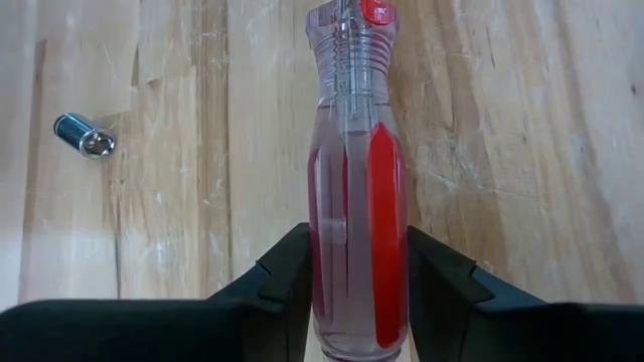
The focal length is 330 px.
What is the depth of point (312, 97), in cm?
13.3
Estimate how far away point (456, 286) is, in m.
0.065
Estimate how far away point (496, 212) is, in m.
0.104
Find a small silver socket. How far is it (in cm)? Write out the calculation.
Location: (83, 135)
Opposite edges: (75, 149), (91, 124)
Span in the image = √((91 - 75)² + (149 - 124)²) = 30 px
True span ≈ 1.5 cm
Distance from the camera = focal length · true span / span in the image = 330 · 1.5 / 30 = 16.5 cm
